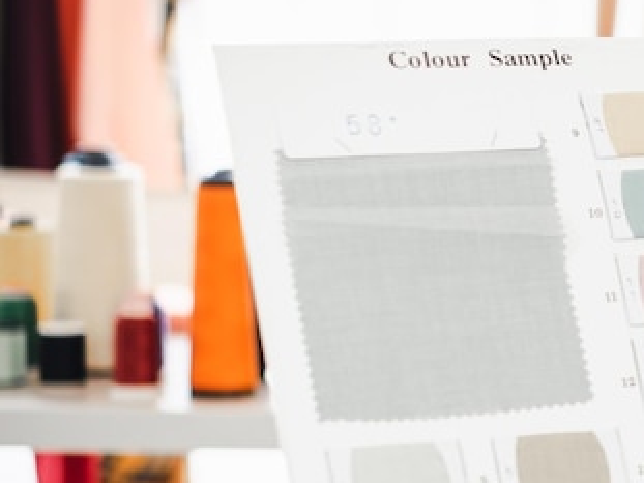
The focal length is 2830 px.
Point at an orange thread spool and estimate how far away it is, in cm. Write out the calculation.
Position in the image: (222, 297)
Edge pixels: (218, 173), (226, 392)
Apparent size = √((226 − 218)² + (392 − 173)²) = 219 px
Actual size ≈ 16.9 cm
Depth = focal length × actual size ÷ apparent size = 2830 × 16.9 ÷ 219 = 218.4 cm
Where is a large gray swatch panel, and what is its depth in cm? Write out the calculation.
Position in the image: (433, 285)
Edge pixels: (280, 185), (587, 376)
Apparent size = √((587 − 280)² + (376 − 185)²) = 362 px
Actual size ≈ 16.7 cm
Depth = focal length × actual size ÷ apparent size = 2830 × 16.7 ÷ 362 = 130.6 cm
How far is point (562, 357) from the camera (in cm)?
132.0
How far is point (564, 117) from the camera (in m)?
1.353
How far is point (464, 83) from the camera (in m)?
1.342
